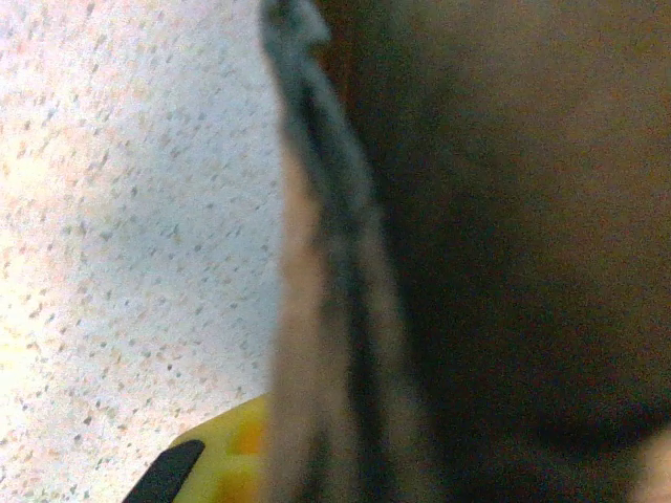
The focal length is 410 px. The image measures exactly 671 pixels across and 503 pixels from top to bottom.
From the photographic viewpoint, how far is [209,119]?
22.1 centimetres

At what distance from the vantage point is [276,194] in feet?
0.761

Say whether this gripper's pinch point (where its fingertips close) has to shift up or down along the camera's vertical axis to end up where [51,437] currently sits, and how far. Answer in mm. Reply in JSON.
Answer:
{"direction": "down", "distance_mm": 40}

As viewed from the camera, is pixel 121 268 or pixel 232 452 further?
pixel 121 268

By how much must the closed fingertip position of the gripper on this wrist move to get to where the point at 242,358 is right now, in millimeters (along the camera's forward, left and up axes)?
(110, 48, -20)

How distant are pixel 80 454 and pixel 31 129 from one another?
0.460 ft

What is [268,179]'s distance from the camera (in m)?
0.231

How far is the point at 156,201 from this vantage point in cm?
19.8

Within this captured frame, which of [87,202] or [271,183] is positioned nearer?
[87,202]

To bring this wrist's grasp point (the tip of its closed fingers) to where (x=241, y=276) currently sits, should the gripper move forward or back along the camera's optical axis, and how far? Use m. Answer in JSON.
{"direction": "forward", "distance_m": 0.119}

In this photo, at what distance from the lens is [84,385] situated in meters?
0.169

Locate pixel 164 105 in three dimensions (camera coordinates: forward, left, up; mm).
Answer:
(210, 89, 75)

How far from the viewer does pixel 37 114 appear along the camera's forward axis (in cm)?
18.0

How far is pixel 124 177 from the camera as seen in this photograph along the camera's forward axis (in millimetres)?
193

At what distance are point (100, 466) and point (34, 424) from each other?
31 mm

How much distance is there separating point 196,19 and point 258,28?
0.037 metres

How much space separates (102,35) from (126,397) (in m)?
0.175

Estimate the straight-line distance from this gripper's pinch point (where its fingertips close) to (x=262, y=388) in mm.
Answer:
124

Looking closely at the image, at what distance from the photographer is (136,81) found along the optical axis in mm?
205

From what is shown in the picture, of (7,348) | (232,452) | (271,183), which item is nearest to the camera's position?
(232,452)

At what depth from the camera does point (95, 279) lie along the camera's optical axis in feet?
0.586

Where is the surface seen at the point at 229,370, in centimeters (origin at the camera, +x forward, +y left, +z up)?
(19.9, 5.2, -5.8)

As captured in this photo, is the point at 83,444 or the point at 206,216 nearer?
the point at 83,444

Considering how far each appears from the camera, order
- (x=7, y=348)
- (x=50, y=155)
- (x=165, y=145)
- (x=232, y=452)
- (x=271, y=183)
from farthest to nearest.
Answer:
1. (x=271, y=183)
2. (x=165, y=145)
3. (x=50, y=155)
4. (x=7, y=348)
5. (x=232, y=452)

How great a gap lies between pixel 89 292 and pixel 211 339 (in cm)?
5.7

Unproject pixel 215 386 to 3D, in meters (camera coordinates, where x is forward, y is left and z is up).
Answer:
(0.194, 0.057, -0.065)

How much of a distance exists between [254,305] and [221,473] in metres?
0.156
